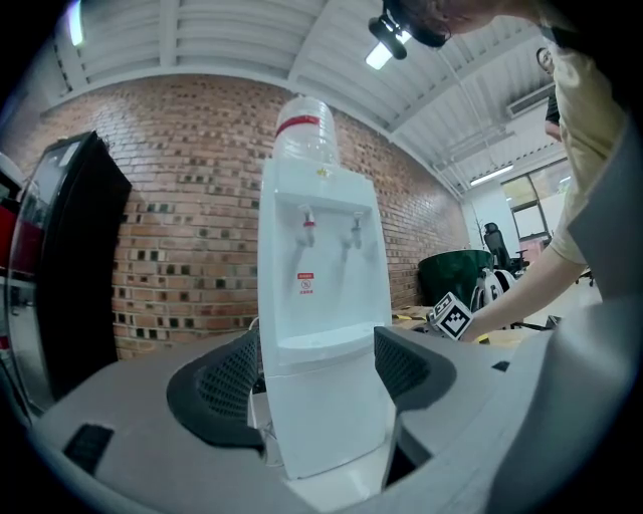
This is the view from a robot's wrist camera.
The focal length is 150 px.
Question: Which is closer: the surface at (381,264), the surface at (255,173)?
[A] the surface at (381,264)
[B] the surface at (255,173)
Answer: [A] the surface at (381,264)

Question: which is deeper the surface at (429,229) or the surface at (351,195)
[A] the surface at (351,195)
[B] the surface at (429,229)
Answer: [B] the surface at (429,229)

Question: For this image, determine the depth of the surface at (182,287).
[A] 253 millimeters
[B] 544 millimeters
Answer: [B] 544 millimeters

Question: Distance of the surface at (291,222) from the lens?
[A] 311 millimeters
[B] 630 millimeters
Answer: [A] 311 millimeters

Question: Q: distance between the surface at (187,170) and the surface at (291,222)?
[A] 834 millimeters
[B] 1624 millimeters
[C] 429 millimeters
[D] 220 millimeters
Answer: [A] 834 millimeters

